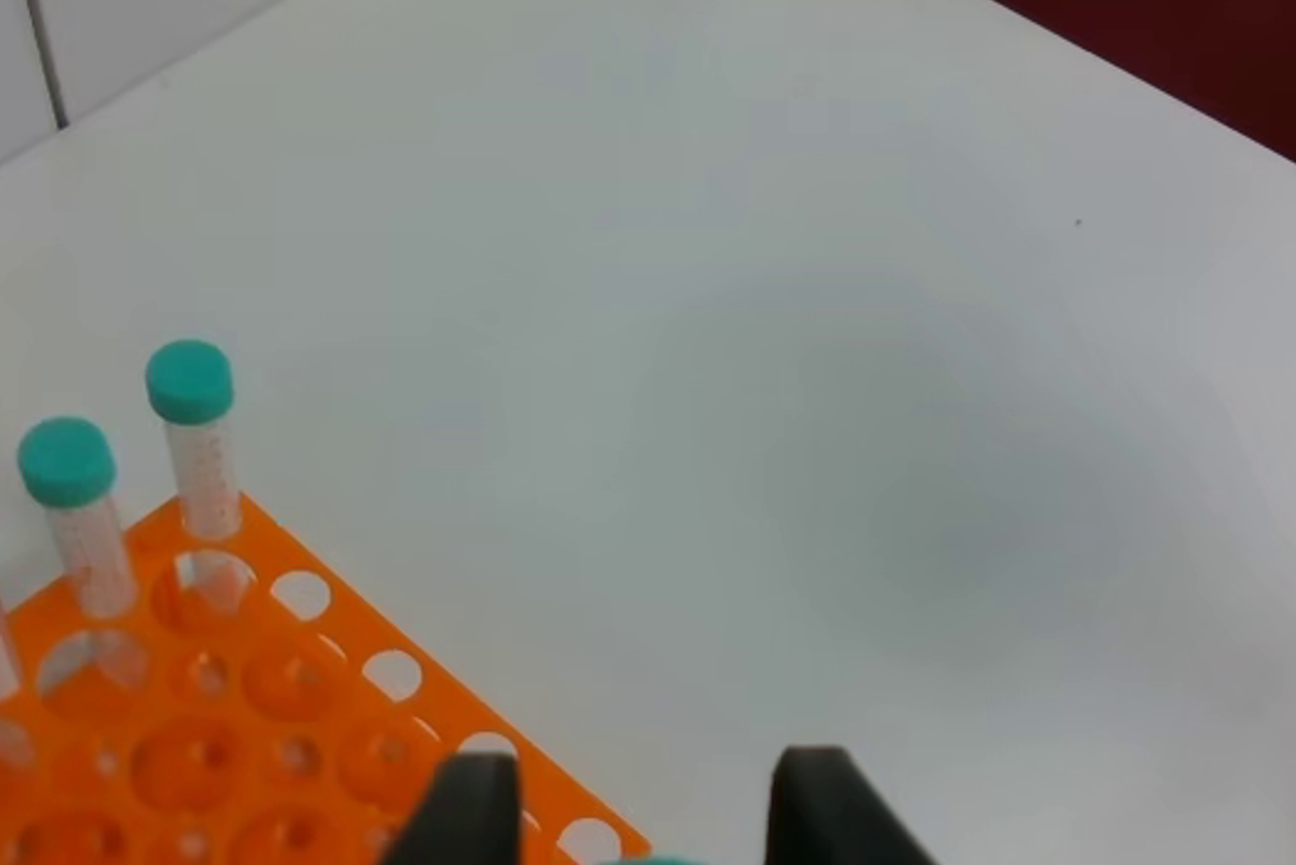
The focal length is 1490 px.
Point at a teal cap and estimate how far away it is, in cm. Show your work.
Pixel: (62, 454)
Edges: (66, 417), (66, 506)
Span in the image = 506 − 417 = 89 px
Real span ≈ 2.1 cm
Distance = focal length × real span / span in the image = 1490 × 2.1 / 89 = 35.2 cm
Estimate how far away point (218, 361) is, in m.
0.363
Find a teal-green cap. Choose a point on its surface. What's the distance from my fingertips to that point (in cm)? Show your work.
Where the fingertips would meet: at (646, 856), depth ≈ 12.4 cm
Teal-green cap: at (188, 373), depth ≈ 35.9 cm
Forward = object depth − fingertip depth = 35.9 − 12.4 = 23.5 cm
Right of the fingertips ≈ -10.3 cm
Down from the fingertips ≈ -5.8 cm
Total distance = √(forward² + right² + down²) = √(23.5² + (-10.3)² + (-5.8)²) = 26.3 cm
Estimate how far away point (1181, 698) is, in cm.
46.9
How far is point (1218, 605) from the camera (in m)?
0.492
